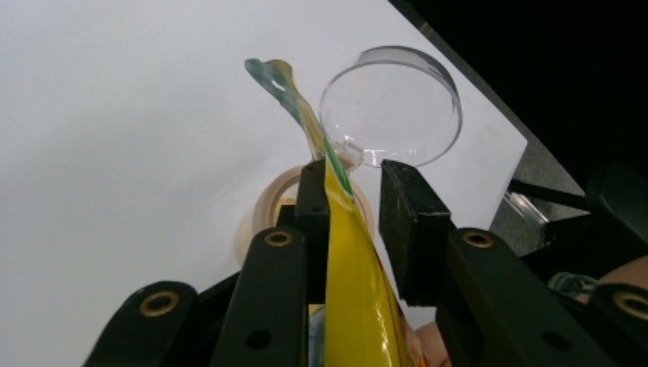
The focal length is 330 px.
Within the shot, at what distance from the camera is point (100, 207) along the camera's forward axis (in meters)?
0.25

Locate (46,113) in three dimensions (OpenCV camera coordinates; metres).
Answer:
(-0.213, -0.054, 0.253)

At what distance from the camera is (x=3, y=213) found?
8.90 inches

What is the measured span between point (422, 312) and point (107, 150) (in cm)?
31.7

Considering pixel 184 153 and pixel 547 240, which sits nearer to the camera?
pixel 184 153

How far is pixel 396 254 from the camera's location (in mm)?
91

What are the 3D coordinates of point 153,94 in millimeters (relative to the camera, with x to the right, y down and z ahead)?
(-149, -78, 288)

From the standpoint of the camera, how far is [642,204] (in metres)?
0.35

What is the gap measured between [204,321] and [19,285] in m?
0.24

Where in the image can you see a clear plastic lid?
[392, 107]

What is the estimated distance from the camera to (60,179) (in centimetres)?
24.4

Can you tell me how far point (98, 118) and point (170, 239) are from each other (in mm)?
114

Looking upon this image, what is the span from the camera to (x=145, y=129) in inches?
10.93

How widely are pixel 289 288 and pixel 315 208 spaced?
0.088ft

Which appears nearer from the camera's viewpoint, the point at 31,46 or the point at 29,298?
the point at 29,298

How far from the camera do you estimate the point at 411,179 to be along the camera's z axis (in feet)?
0.32

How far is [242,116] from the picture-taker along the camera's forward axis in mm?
314

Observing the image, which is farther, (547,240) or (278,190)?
(547,240)
